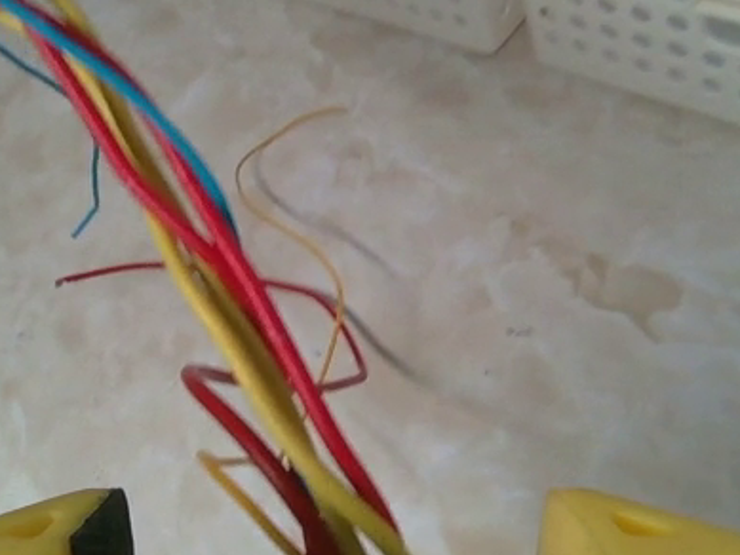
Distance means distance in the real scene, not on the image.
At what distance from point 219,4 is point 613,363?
1.113 feet

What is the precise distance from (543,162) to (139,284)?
0.20m

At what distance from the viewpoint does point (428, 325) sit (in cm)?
31.0

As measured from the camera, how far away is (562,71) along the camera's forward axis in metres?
0.36

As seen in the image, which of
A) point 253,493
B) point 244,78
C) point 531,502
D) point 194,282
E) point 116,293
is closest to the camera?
point 194,282

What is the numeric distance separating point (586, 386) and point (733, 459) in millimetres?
52

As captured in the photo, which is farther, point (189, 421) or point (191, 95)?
point (191, 95)

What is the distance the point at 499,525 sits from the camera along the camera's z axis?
0.26 meters

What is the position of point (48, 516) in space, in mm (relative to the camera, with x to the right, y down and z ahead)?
(-36, 26, 82)

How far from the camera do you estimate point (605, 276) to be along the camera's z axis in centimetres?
30.1

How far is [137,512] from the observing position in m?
0.30

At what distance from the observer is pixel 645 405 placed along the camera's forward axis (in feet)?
0.89

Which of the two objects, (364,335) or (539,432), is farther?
(364,335)

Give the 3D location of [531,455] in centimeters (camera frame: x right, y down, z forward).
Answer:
(5.7, 6.3, 27.2)

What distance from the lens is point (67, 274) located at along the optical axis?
0.38m

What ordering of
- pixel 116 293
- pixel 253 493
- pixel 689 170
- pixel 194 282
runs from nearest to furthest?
1. pixel 194 282
2. pixel 253 493
3. pixel 689 170
4. pixel 116 293

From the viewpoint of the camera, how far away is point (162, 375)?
33.3 cm

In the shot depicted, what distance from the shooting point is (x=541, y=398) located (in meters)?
0.28

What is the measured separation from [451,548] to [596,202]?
0.501ft

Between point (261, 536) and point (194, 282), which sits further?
point (261, 536)

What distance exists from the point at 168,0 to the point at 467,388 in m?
0.35

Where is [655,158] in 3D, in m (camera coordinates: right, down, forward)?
(0.121, -0.051, 0.323)

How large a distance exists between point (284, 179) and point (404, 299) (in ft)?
0.33
